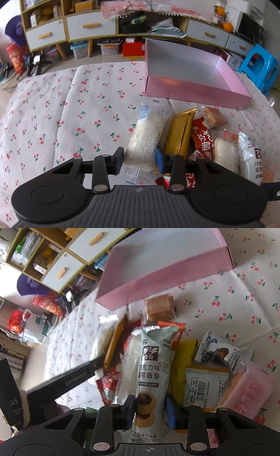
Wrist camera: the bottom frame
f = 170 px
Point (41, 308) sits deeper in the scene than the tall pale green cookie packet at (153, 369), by 1.478 m.
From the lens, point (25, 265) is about 0.963 m away.
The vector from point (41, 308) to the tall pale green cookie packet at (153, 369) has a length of 1.896 m.
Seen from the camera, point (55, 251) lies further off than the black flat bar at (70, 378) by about 0.878 m.
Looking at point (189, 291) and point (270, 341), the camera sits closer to point (270, 341).
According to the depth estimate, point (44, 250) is 1.024 m from the camera.
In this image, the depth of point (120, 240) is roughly 0.972 m.
